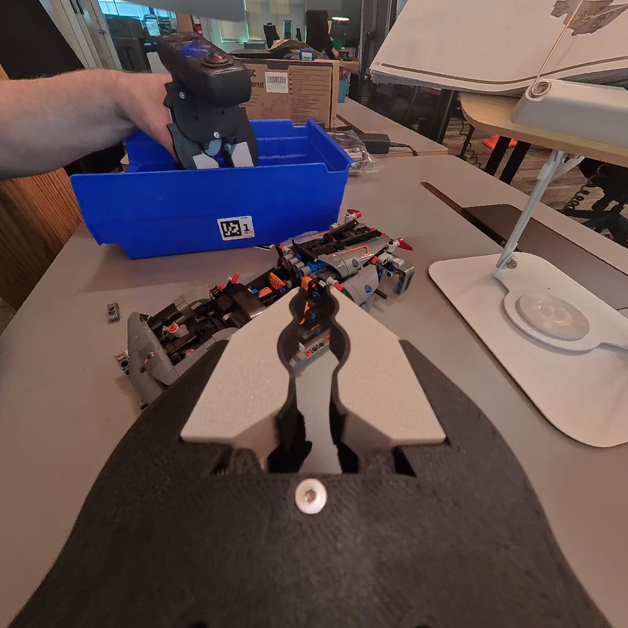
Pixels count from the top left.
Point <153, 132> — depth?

About 30.5 centimeters from the camera.

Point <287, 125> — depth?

About 42.6 centimeters from the camera.

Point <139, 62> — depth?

About 421.3 centimeters from the camera.

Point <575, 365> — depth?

About 23.4 centimeters from the camera.

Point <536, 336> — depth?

About 24.9 centimeters from the camera.

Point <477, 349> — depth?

About 24.9 centimeters from the camera.

